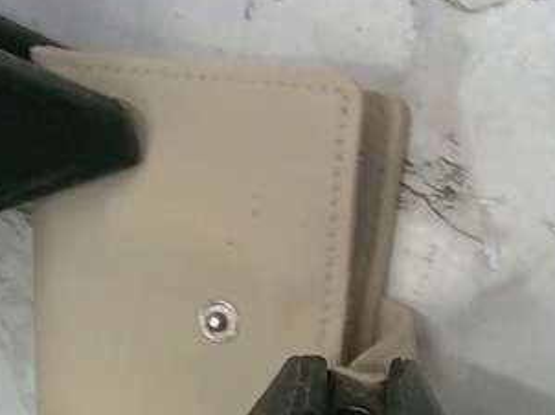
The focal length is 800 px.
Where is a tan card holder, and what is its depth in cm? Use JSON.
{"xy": [214, 254], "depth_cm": 16.3}
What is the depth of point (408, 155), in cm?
16.2
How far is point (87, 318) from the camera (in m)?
0.17
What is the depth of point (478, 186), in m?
0.16
